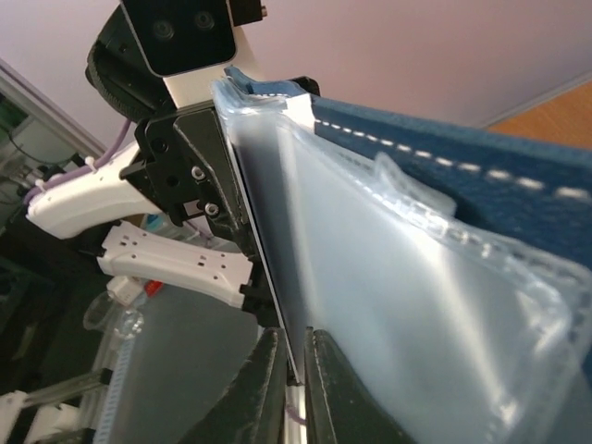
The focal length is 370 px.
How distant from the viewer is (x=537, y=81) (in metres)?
0.64

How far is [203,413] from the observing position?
58.3 cm

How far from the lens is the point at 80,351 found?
8.214 ft

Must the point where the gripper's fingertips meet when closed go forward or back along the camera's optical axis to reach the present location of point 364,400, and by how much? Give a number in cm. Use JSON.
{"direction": "back", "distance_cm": 3.7}

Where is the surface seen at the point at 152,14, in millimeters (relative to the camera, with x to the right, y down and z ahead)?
(-61, -88, 155)

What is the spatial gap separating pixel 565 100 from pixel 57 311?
356.8 centimetres

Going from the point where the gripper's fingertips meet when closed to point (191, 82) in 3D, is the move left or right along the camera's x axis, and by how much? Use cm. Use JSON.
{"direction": "left", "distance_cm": 5.1}

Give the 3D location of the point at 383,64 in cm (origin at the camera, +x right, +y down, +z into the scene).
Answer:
(15.2, -26.1, 61.0)

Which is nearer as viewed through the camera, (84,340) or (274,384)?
(274,384)

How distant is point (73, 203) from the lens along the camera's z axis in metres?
0.38

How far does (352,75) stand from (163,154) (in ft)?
1.66

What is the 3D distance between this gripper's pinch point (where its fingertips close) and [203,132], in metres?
0.11

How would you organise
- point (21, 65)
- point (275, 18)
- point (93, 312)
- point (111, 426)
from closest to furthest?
point (275, 18)
point (21, 65)
point (111, 426)
point (93, 312)

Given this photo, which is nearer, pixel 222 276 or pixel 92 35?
pixel 222 276

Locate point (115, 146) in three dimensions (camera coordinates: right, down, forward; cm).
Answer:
(-17.8, -7.2, 36.0)

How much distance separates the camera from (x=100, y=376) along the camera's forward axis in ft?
2.50

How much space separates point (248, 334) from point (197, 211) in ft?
1.52

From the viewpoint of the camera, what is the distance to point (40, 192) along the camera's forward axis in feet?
1.32

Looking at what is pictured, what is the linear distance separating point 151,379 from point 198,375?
4.96 inches

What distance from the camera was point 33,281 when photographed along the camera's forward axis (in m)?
3.43

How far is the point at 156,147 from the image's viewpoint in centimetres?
19.3

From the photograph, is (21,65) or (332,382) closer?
(332,382)

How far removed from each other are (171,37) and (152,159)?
0.216ft

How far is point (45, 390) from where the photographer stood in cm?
84.3

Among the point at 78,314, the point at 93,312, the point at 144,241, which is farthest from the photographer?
the point at 78,314

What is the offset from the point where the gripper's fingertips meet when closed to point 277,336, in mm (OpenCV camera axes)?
(-4, -7, -11)

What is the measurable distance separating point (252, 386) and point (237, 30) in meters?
0.16
